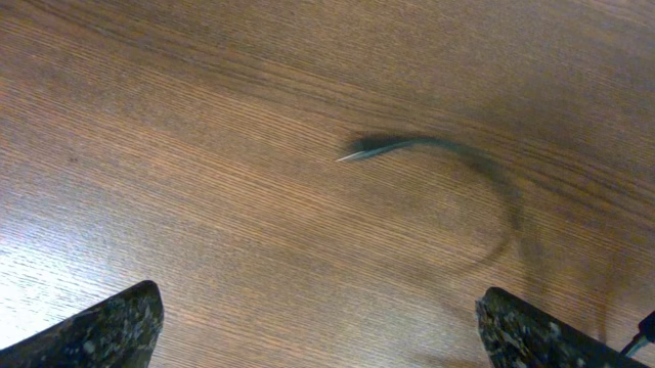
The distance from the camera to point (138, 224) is 24 centimetres.
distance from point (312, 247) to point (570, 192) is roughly 21 centimetres
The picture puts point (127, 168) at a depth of 24 centimetres.
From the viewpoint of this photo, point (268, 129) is 25 centimetres away.
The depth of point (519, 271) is 25 centimetres.
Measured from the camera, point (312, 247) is 24 centimetres away.
